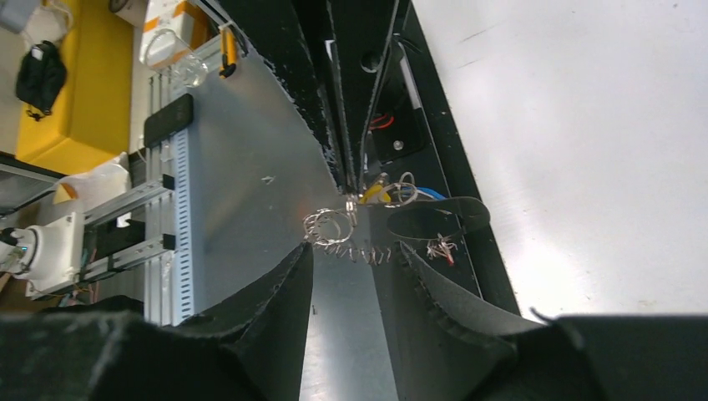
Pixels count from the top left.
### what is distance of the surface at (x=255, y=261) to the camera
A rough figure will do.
Relative to the camera, the surface at (x=255, y=261) sits at a depth of 59 cm.

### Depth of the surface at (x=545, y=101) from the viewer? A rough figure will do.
The range from the camera to the surface at (x=545, y=101) is 45 cm.

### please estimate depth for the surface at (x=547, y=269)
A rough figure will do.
From the viewpoint of this photo, the surface at (x=547, y=269) is 40 cm away.

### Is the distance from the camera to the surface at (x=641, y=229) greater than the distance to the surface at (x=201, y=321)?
Yes

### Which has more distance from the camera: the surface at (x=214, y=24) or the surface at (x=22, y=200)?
In terms of distance to the camera, between the surface at (x=22, y=200) and the surface at (x=214, y=24) the larger belongs to the surface at (x=22, y=200).

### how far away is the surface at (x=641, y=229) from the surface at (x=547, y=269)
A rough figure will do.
Between the surface at (x=547, y=269) and the surface at (x=641, y=229), the distance is 10 cm.

